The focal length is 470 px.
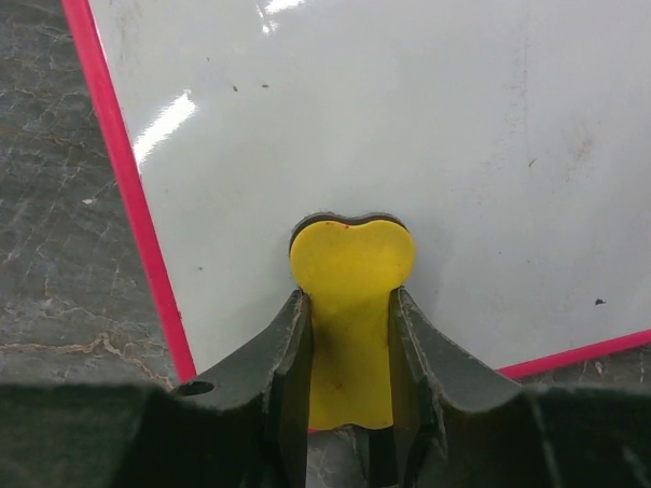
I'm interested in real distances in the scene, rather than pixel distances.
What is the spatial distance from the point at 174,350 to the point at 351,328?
0.060 m

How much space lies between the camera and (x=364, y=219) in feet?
0.465

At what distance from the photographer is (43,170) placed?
0.876ft

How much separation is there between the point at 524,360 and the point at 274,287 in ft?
0.336

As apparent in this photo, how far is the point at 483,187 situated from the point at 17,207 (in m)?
0.237

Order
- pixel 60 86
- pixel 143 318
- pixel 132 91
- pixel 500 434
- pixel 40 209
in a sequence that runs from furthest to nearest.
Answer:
pixel 60 86
pixel 40 209
pixel 143 318
pixel 132 91
pixel 500 434

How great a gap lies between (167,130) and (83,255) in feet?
0.443

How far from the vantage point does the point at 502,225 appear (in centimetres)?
16.0

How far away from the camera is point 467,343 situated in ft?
0.573

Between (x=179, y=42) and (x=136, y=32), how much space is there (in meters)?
0.011

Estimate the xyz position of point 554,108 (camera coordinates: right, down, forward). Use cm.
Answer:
(7.7, -4.6, 15.1)

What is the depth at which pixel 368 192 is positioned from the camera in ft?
0.489

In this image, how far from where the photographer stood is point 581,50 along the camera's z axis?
14.7 cm

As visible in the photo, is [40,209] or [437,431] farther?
[40,209]

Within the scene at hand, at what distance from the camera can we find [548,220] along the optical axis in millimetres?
163

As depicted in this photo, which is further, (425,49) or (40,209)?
(40,209)

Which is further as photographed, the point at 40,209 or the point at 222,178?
the point at 40,209

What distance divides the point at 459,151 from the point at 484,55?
3.0 cm

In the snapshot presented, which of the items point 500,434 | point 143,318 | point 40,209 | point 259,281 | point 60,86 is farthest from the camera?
point 60,86

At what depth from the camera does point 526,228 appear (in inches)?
6.39

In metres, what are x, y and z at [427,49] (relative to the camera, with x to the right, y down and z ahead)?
(0.031, -0.059, 0.139)

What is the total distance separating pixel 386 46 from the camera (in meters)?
0.137

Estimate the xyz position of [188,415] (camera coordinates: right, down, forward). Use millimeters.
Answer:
(-12, 15, 42)
